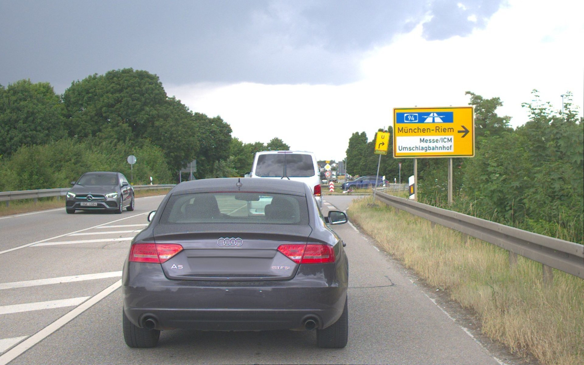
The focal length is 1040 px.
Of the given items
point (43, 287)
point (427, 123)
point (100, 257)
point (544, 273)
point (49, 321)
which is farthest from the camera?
point (427, 123)

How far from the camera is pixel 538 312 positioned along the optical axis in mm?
9395

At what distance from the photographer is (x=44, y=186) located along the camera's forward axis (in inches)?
1867

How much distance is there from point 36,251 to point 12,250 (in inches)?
21.9

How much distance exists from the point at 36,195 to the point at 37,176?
8926 millimetres

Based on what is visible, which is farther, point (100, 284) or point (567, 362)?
point (100, 284)

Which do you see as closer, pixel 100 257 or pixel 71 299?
pixel 71 299

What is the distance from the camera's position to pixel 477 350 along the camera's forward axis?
8.68 metres

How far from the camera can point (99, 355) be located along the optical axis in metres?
8.55

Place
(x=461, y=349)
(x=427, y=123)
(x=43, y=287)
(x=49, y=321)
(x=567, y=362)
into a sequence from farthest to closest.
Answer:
(x=427, y=123), (x=43, y=287), (x=49, y=321), (x=461, y=349), (x=567, y=362)

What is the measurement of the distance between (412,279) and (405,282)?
0.32 meters

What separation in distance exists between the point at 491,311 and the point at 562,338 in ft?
6.59

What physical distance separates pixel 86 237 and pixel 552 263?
1329 centimetres

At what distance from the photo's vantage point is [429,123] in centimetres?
3096

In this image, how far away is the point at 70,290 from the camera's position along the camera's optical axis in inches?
497

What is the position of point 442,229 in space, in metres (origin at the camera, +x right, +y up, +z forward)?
(2.81, -0.93, 19.21)

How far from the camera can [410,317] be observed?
1051 centimetres

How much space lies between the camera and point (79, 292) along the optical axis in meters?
12.5

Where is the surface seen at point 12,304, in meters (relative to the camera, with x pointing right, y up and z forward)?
(-3.02, -1.36, 11.34)

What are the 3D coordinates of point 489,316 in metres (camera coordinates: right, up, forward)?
(1.93, -1.32, 10.07)

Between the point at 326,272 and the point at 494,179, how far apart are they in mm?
18674

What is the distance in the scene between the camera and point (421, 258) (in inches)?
608
